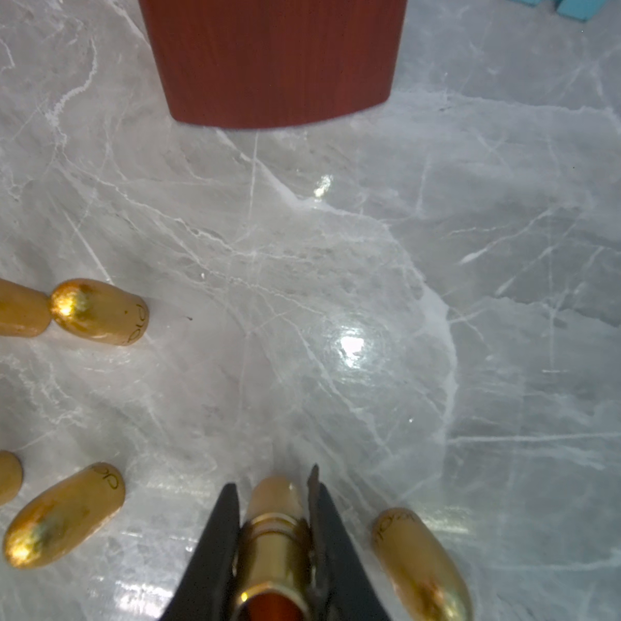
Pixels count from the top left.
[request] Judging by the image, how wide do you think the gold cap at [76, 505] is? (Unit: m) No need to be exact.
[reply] about 0.02 m
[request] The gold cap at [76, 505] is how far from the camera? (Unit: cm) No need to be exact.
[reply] about 11 cm
